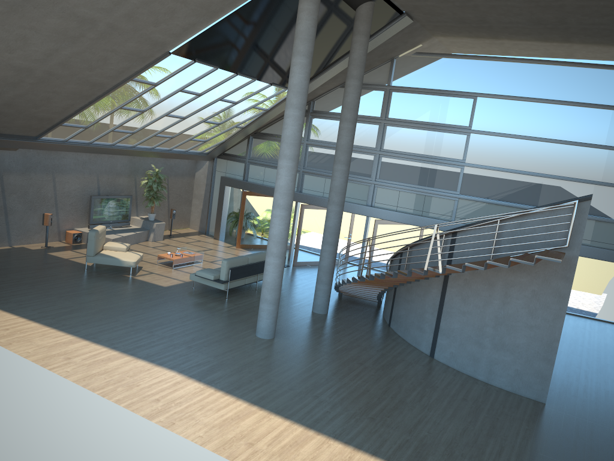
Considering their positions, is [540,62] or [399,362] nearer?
[399,362]

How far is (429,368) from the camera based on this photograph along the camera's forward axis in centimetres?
998

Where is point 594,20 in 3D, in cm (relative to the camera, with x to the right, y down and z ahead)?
(594, -434, 1098)

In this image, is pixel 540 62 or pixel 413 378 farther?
pixel 540 62

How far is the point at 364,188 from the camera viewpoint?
1584 centimetres

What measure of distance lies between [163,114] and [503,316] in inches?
384

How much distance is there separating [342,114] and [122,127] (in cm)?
615

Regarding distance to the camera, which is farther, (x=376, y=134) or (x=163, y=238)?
(x=163, y=238)

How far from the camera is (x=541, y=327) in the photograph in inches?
357

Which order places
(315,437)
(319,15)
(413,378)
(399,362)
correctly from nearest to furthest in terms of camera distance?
(315,437) → (413,378) → (399,362) → (319,15)

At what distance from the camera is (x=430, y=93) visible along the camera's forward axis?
48.2ft

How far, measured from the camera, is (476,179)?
14412 mm

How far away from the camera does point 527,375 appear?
924cm

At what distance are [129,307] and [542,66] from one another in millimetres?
11542

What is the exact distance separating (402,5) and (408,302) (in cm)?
659

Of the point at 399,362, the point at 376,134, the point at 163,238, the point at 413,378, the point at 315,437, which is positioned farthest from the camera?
the point at 163,238

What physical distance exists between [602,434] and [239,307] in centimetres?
728

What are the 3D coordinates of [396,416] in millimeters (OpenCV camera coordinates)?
(1328, 2777, 7932)

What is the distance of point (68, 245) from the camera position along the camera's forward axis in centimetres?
1534

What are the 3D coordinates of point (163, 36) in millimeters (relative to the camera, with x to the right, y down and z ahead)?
(-2763, -3732, 10230)

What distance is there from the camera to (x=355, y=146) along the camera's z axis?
52.1 feet

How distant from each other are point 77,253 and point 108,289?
3322mm

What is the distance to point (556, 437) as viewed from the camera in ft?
26.3
